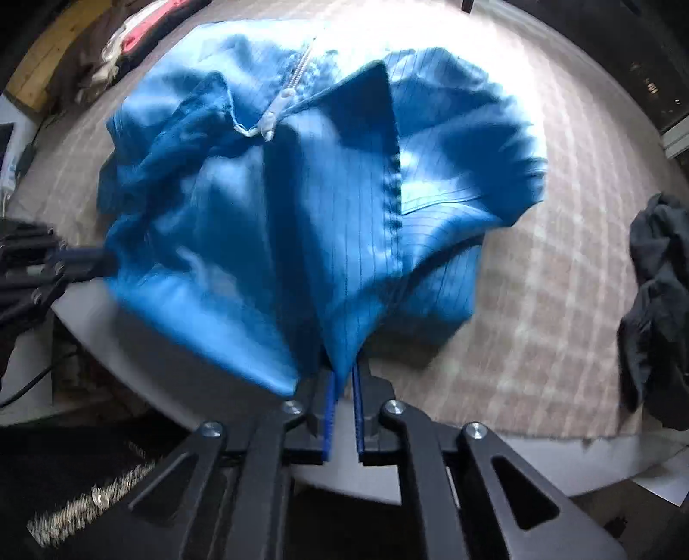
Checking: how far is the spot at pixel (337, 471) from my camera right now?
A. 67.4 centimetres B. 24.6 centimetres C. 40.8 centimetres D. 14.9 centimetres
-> D
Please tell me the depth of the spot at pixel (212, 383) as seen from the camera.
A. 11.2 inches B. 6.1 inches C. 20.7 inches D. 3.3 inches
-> B
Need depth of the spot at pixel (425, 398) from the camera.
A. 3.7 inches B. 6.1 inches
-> B
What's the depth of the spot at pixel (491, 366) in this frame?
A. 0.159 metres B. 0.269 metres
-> A
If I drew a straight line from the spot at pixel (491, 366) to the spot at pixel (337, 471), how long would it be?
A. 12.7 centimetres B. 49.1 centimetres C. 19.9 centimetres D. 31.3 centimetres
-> A
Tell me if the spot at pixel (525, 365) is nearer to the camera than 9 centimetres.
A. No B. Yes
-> A
